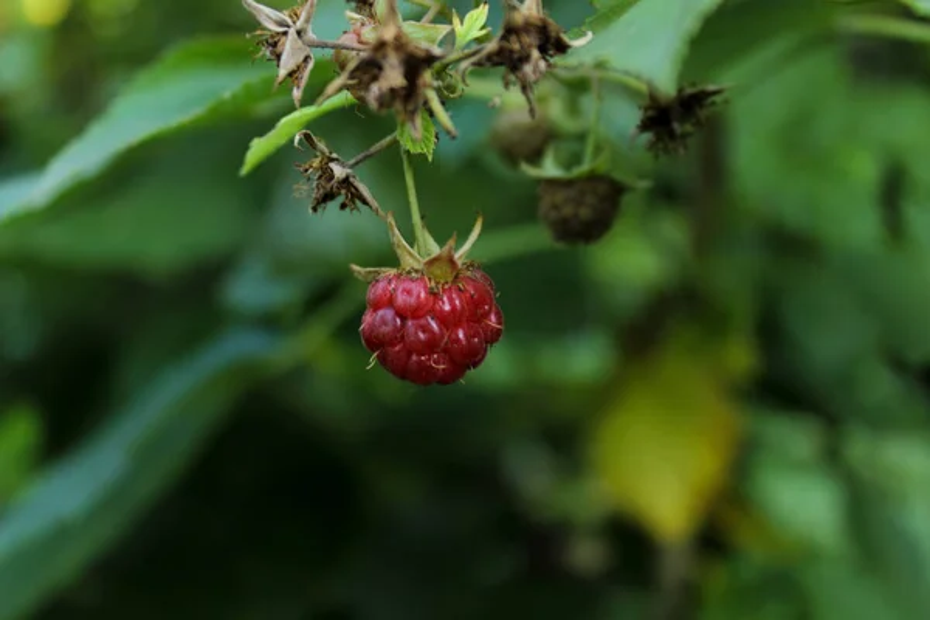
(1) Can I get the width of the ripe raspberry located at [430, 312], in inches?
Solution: Approximately 0.6 inches
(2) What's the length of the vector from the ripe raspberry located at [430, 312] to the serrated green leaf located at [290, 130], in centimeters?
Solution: Approximately 2.5 centimeters
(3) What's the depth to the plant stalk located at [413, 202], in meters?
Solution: Approximately 0.193 meters
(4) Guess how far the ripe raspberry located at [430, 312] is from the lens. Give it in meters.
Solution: Approximately 0.194 meters
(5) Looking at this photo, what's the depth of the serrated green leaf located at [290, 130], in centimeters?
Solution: Approximately 18.9 centimeters
